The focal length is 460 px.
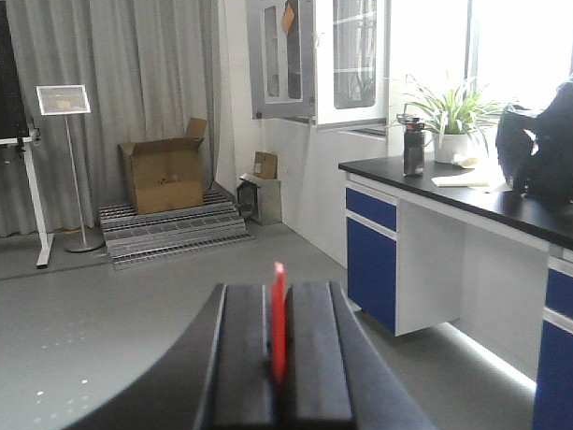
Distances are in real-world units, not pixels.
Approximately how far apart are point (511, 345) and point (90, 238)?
2.749 metres

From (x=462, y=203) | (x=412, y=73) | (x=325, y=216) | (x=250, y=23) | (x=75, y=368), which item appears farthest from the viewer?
(x=325, y=216)

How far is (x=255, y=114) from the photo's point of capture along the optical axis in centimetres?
277.8

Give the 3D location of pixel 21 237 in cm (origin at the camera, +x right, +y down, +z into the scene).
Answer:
(-197.1, 16.9, 342.1)

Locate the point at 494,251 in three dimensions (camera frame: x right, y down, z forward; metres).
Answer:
(0.787, 0.138, 1.778)

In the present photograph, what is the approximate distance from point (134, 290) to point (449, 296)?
5.341ft

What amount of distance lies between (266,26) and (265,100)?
42.0cm

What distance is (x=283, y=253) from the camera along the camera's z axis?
3003 millimetres

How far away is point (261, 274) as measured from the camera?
2702 millimetres

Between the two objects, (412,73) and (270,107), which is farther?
(270,107)

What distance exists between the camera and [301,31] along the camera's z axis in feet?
7.757

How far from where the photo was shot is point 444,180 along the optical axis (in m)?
1.645

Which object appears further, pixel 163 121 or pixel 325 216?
pixel 163 121

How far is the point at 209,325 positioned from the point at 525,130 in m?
1.522

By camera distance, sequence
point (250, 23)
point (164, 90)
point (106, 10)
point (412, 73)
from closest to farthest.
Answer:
point (412, 73), point (250, 23), point (106, 10), point (164, 90)

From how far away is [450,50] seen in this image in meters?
2.093

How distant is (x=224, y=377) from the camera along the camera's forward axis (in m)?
0.079

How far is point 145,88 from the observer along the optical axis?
355.0cm

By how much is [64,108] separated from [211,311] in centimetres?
320.2

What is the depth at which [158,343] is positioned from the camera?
2044 millimetres

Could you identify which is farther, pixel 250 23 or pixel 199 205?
pixel 199 205

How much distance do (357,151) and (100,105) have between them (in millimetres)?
2118

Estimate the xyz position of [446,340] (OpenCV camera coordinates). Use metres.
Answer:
(0.668, 0.525, 1.979)
